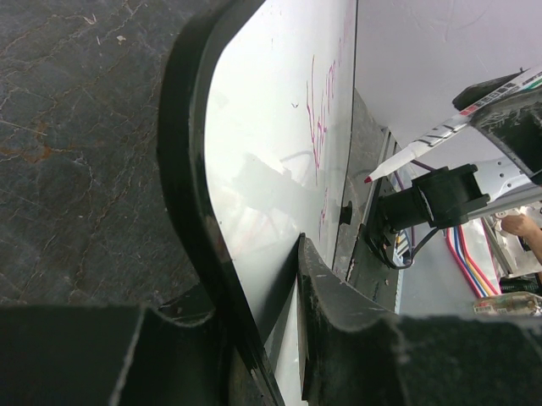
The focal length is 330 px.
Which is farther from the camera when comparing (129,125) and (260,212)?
(129,125)

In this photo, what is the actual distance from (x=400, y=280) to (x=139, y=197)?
0.443m

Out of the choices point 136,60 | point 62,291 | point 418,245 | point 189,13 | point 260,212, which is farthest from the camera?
point 418,245

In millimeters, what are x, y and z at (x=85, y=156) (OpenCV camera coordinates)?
(-130, -33, 226)

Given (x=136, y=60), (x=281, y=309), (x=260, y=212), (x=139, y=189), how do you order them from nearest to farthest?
1. (x=260, y=212)
2. (x=281, y=309)
3. (x=139, y=189)
4. (x=136, y=60)

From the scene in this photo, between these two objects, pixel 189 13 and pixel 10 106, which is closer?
pixel 10 106

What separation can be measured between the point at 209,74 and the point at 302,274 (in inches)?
2.64

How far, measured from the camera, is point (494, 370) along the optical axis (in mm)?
30

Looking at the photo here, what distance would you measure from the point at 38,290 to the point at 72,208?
0.053 meters

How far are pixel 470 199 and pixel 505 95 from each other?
31.9 centimetres

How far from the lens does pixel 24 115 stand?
205mm

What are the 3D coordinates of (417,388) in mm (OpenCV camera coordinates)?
(13, 17, 30)

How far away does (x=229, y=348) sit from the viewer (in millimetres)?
77

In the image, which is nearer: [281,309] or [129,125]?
[281,309]

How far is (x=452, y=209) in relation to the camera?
1.544 ft

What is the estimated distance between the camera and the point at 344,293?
8.7 centimetres

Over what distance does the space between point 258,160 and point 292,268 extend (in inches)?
2.26

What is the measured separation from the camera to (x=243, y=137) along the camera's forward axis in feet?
0.266

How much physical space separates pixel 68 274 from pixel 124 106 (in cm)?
13.7

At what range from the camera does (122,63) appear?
27.5 centimetres

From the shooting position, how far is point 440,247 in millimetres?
795

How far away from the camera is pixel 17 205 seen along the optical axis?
186 mm

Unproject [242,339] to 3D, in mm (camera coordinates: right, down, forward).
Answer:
(-8, 34, 82)
